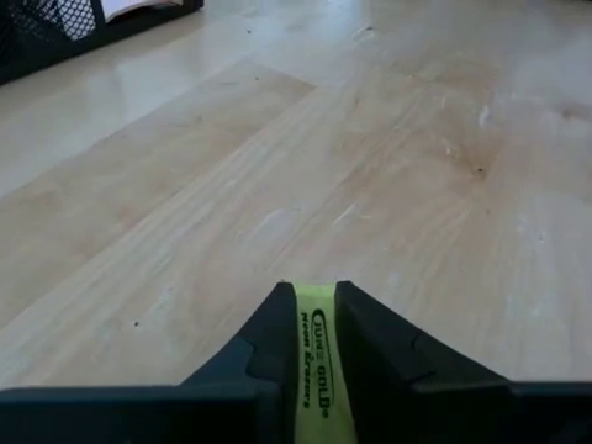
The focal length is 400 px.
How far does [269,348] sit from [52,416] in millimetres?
39

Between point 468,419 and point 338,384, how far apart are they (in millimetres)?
49

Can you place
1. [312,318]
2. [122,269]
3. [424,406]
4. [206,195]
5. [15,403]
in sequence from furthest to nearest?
1. [206,195]
2. [122,269]
3. [312,318]
4. [424,406]
5. [15,403]

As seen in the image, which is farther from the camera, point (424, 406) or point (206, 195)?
point (206, 195)

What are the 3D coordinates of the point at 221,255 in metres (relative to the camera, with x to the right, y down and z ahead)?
(-0.025, 0.011, 0.131)

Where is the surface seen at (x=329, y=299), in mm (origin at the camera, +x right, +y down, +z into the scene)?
(9, 20, 106)

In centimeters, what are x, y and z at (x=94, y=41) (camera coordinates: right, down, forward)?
(-11.7, -10.4, 22.4)

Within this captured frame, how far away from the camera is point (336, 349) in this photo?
9.5 centimetres

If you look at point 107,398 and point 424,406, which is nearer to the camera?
point 107,398

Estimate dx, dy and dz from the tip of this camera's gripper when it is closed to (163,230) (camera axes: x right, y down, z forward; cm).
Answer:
(-5.0, -1.7, 2.6)

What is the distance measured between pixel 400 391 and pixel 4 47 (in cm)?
24.2

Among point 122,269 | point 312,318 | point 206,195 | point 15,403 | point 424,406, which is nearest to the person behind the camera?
point 15,403

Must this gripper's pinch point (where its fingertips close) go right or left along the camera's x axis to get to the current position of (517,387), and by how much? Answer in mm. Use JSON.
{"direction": "right", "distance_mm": 17}

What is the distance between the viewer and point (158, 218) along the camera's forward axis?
139mm

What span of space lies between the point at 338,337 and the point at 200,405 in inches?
2.60

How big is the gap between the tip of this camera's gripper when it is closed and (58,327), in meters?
0.073

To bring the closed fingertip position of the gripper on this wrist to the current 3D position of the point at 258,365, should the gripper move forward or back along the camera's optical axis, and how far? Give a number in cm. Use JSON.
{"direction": "back", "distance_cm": 4.7}

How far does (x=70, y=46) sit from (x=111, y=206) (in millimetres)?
133

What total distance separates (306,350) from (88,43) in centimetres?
22.0

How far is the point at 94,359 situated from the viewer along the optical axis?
10.5 centimetres

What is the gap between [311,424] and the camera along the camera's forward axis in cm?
8.5

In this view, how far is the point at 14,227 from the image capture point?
0.433ft

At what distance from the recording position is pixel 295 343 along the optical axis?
8.5 centimetres

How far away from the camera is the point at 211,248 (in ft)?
0.434

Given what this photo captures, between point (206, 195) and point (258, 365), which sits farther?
point (206, 195)

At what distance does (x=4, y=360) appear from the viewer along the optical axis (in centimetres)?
10.2

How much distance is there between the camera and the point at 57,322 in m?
0.111
